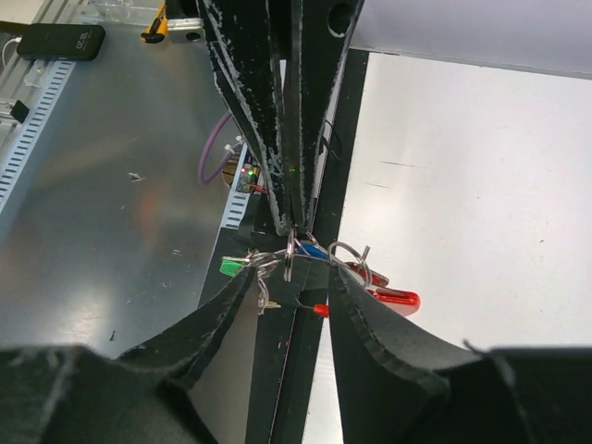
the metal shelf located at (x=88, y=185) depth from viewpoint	0.607 m
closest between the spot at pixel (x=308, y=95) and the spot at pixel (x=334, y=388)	the spot at pixel (x=308, y=95)
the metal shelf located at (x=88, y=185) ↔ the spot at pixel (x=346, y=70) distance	0.451 m
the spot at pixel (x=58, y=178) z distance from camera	0.614 m
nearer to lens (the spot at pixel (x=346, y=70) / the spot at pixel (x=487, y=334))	the spot at pixel (x=487, y=334)
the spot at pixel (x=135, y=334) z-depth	0.519 m
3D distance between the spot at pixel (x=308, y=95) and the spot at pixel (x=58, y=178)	0.611 m
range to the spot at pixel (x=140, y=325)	0.523 m
